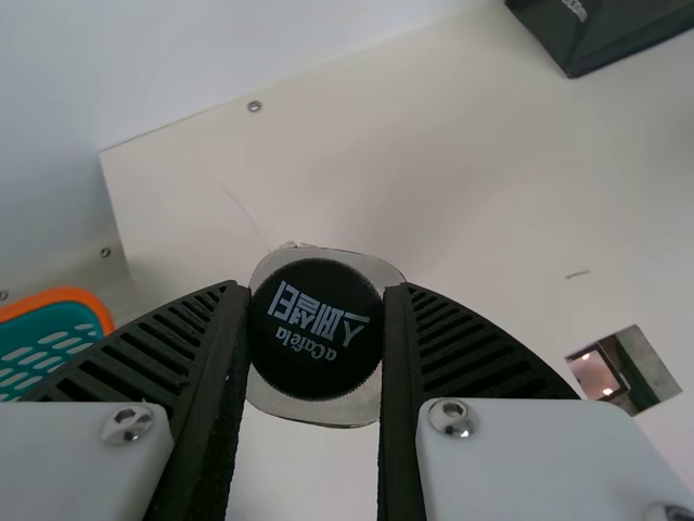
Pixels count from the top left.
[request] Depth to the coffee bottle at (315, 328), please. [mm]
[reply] 114mm
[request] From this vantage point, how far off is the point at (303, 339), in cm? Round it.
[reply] 11cm
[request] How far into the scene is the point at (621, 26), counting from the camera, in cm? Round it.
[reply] 41cm
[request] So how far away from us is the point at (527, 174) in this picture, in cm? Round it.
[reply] 41cm
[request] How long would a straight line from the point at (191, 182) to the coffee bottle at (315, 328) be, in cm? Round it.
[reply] 35cm
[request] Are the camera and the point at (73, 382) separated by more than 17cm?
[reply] No
